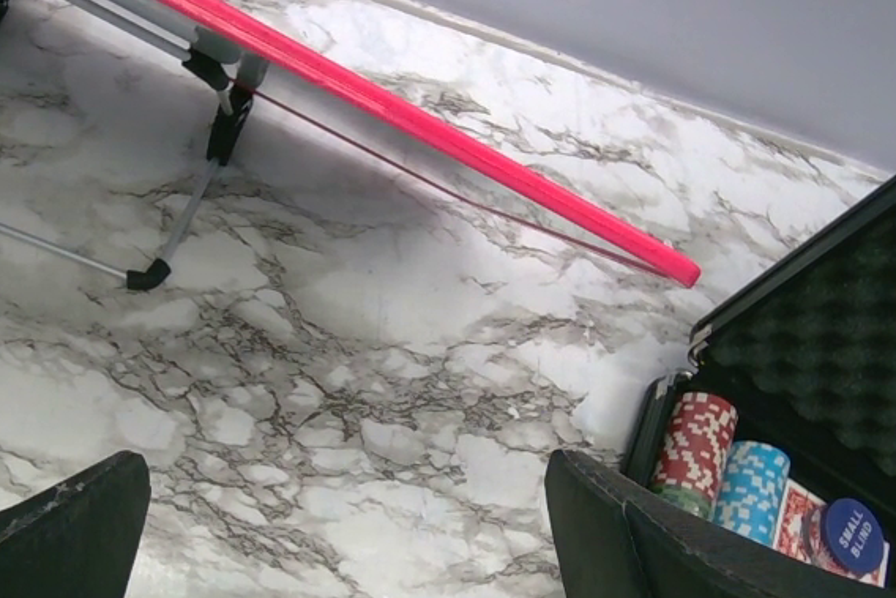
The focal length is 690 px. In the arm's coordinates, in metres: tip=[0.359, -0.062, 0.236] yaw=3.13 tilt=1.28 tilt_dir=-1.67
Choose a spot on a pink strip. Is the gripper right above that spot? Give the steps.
Pink strip: at (240, 29)
Spot straight below the gripper: (227, 580)
Gap right in the picture ≈ -0.035 m
Gap up in the picture ≈ 0.086 m
Picture right, in the arm's axes = (cos(yaw), sin(yaw)) = (cos(3.13), sin(3.13)) = (-1.000, 0.012)
Picture up, in the arm's axes = (-sin(yaw), cos(yaw)) = (-0.012, -1.000)
Move = gap right × picture right + gap up × picture up = -0.035 × (-1.000, 0.012) + 0.086 × (-0.012, -1.000) = (0.034, -0.086) m
New position = tip + move = (0.359, -0.062) + (0.034, -0.086) = (0.393, -0.148) m
Distance to move = √(0.034² + (-0.086)²) = 0.092 m
Lined up (within 0.02 m)? 0.092 ≥ 0.02, so no
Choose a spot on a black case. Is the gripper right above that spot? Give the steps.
Black case: at (871, 352)
Spot straight below the gripper: (227, 580)
Gap right in the picture ≈ 0.347 m
Gap up in the picture ≈ 0.128 m
Picture right, in the arm's axes = (cos(yaw), sin(yaw)) = (cos(3.13), sin(3.13)) = (-1.000, 0.012)
Picture up, in the arm's axes = (-sin(yaw), cos(yaw)) = (-0.012, -1.000)
Move = gap right × picture right + gap up × picture up = 0.347 × (-1.000, 0.012) + 0.128 × (-0.012, -1.000) = (-0.349, -0.124) m
New position = tip + move = (0.359, -0.062) + (-0.349, -0.124) = (0.010, -0.186) m
Distance to move = √((-0.349)² + (-0.124)²) = 0.370 m
Lined up (within 0.02 m)? 0.370 ≥ 0.02, so no
